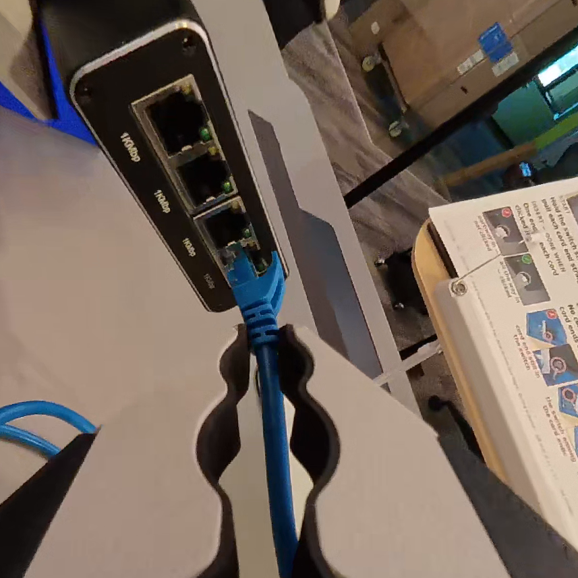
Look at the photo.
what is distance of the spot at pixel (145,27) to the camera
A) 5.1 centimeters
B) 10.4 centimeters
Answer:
B)
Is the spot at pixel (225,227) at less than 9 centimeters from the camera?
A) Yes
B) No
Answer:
B)
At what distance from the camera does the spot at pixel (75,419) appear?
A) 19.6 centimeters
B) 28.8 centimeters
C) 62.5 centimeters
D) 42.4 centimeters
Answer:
B)
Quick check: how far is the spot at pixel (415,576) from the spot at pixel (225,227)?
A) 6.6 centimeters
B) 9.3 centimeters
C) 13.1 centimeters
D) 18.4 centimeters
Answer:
B)
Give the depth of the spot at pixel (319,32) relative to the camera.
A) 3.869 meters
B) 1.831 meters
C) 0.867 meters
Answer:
A)
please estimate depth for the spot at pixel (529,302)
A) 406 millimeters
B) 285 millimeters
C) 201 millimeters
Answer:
A)
